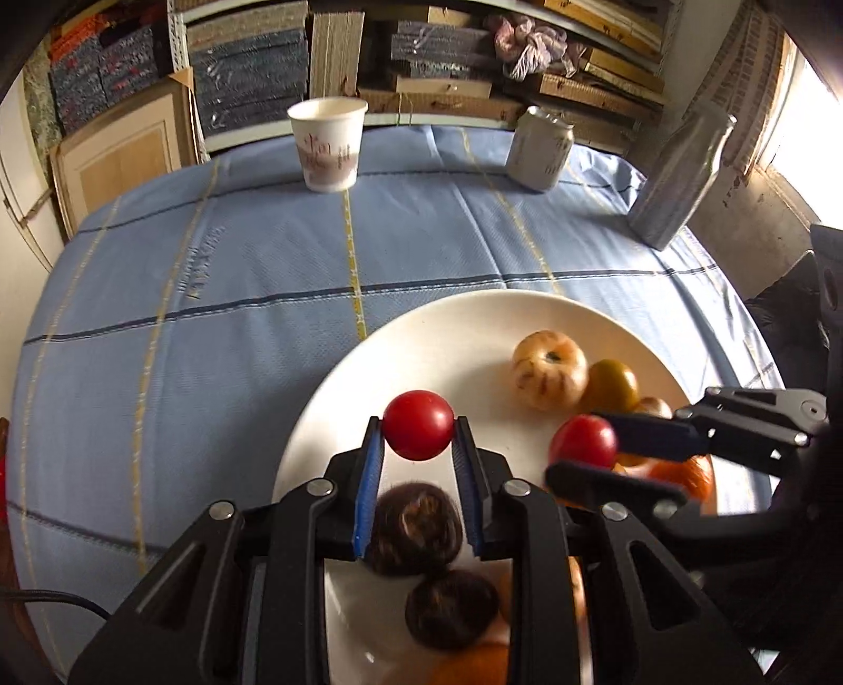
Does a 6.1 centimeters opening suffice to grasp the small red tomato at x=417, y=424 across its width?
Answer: Yes.
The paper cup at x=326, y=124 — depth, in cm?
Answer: 21.5 centimeters.
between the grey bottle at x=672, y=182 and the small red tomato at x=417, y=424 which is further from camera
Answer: The grey bottle.
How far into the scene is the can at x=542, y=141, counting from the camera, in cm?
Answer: 26.8 centimeters.
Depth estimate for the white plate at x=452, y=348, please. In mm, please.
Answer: 177 millimeters.
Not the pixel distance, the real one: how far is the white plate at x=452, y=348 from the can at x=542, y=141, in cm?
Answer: 25.7 centimeters.
